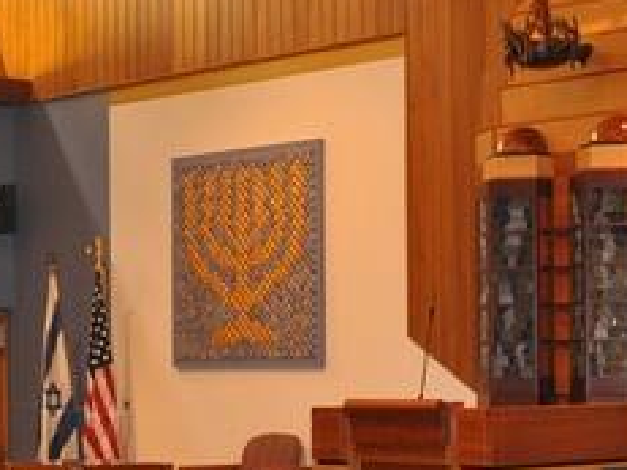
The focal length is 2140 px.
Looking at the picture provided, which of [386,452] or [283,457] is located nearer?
[386,452]

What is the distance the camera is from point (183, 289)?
13702 millimetres

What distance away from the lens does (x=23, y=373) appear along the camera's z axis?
49.4ft

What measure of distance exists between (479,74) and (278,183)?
1766 mm

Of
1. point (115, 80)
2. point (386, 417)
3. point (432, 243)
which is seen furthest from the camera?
point (115, 80)

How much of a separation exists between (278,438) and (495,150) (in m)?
2.48

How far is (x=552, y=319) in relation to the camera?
35.9 ft

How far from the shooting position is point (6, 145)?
50.0 feet

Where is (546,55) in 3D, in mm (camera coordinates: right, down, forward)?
(1194, -918, 11047)

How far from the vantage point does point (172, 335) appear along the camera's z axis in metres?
13.8

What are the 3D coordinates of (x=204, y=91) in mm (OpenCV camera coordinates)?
(-693, -919, 13673)

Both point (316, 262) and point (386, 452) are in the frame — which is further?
point (316, 262)

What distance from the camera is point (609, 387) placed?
418 inches

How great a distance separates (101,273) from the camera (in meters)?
14.2

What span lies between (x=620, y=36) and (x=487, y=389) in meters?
1.93

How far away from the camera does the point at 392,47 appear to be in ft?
40.6

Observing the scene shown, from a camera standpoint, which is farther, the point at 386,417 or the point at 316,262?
the point at 316,262

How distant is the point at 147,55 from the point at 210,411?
7.77 ft

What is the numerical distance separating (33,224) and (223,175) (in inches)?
85.2

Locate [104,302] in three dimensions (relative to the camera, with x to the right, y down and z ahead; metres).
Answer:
(-1.38, 0.45, 14.06)

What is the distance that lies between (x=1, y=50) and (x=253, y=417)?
378 centimetres

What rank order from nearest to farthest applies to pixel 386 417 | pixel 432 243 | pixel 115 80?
pixel 386 417 < pixel 432 243 < pixel 115 80

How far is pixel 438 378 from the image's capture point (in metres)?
11.9
